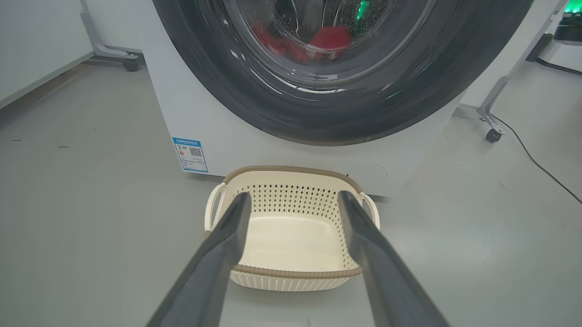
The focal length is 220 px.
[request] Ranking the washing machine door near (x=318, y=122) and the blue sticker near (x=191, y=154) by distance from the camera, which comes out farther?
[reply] The blue sticker
